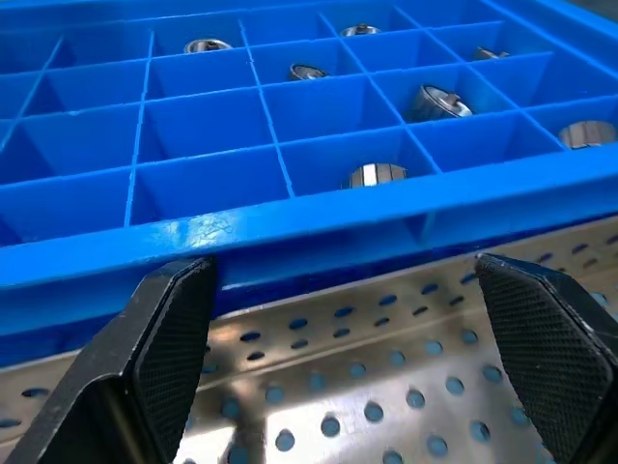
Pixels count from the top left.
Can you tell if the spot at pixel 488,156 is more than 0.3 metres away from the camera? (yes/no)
No

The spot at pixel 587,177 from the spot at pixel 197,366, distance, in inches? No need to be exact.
Approximately 4 inches.

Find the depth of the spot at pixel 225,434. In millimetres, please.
The camera is 120 millimetres from the spot at pixel 225,434.

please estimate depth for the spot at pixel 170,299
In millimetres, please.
About 71 millimetres.

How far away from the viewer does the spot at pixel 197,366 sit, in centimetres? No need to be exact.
The spot at pixel 197,366 sits about 8 centimetres away.

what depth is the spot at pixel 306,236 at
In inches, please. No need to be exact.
Maybe 4 inches.

